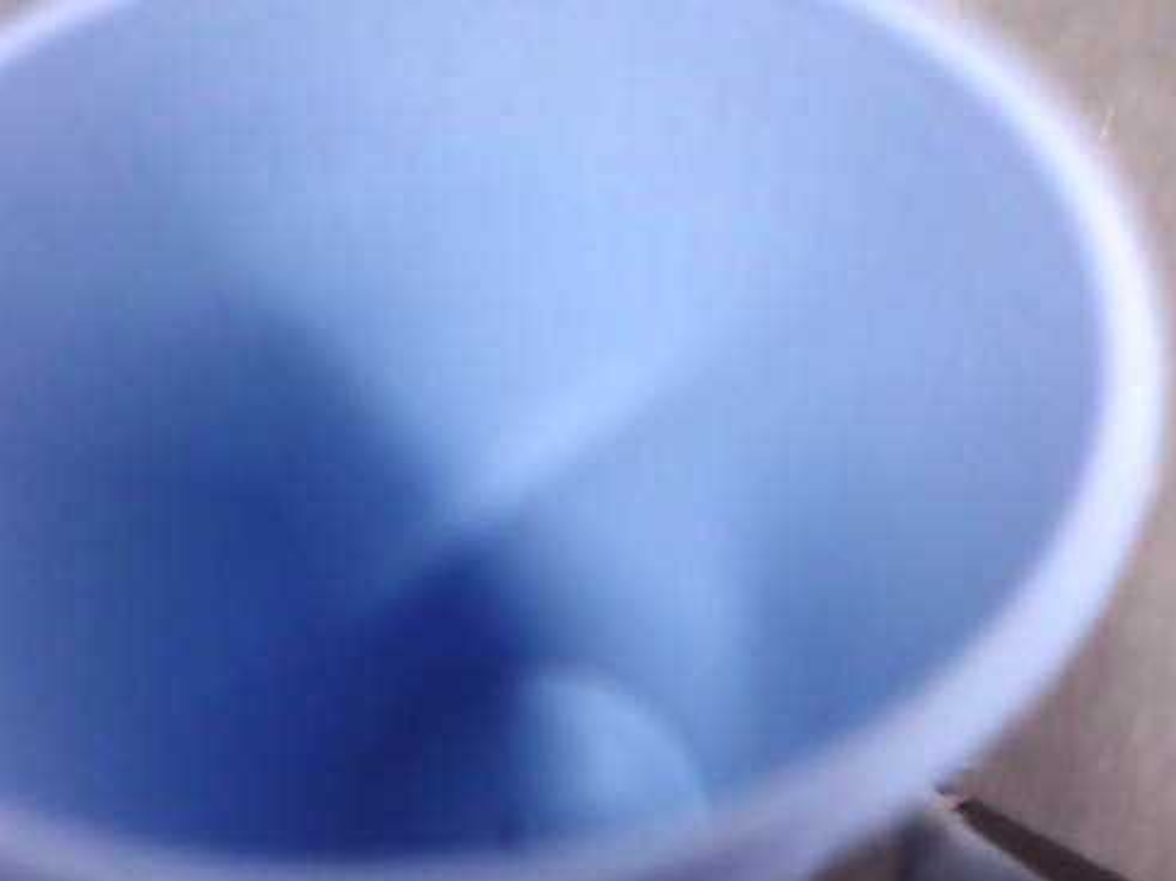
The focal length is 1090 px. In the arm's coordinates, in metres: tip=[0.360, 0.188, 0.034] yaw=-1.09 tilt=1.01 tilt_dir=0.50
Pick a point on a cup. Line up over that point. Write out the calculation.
Cup: pixel (455, 483)
Where the gripper would land: (520, 842)
Offset right in the image ~ -0.008 m
Offset up in the image ~ 0.029 m
Image right, in the arm's axes = (cos(yaw), sin(yaw)) = (cos(-1.09), sin(-1.09)) = (0.462, -0.887)
Image up, in the arm's axes = (-sin(yaw), cos(yaw)) = (0.887, 0.462)
Move = offset right * image right + offset up * image up = -0.008 * (0.462, -0.887) + 0.029 * (0.887, 0.462) = (0.022, 0.020) m
Goal = tip + move = (0.360, 0.188) + (0.022, 0.020) = (0.382, 0.208) m
Distance to move = sqrt(0.022**2 + 0.020**2) = 0.030 m
Lined up already (within 0.02 m)? 0.030 >= 0.02, so no
